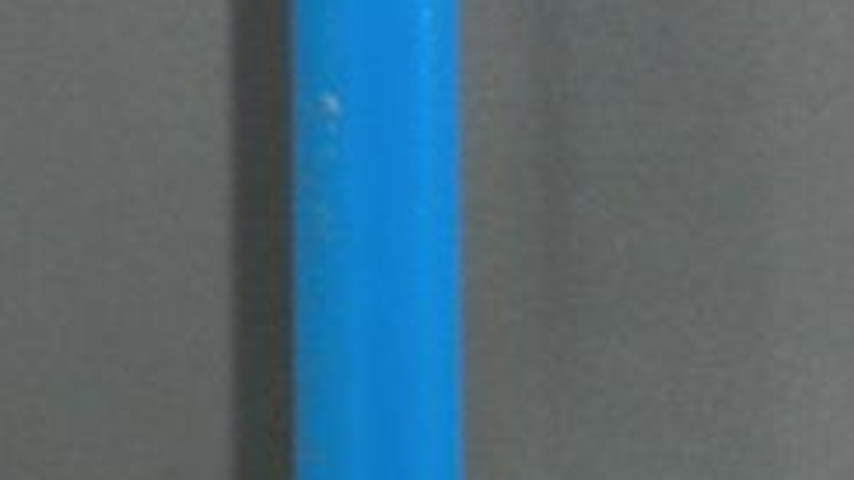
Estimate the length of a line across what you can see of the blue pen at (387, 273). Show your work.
Physical size ≈ 1.4 cm
Edges: (299, 273), (456, 273)
Size in the image = 456 - 299 = 157 px
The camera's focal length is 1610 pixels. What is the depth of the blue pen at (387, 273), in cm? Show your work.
Depth = focal length × physical size / size in the image = 1610 × 1.4 / 157 = 14.4 cm
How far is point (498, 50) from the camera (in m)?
0.172
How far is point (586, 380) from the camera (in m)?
0.171
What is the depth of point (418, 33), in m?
0.143
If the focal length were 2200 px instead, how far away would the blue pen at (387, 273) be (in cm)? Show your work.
Depth = focal length × physical size / size in the image = 2200 × 1.4 / 157 = 19.6 cm
